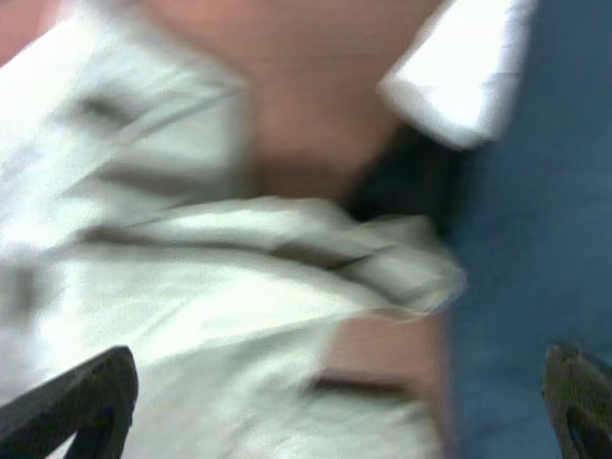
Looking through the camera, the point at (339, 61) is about 30.7cm away.
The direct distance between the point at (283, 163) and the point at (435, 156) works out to 10.8cm.
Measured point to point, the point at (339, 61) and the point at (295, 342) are 20.8cm apart.
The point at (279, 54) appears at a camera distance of 31.1cm.
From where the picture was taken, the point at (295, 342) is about 29.2cm away.
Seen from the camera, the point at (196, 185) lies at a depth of 30.6cm.
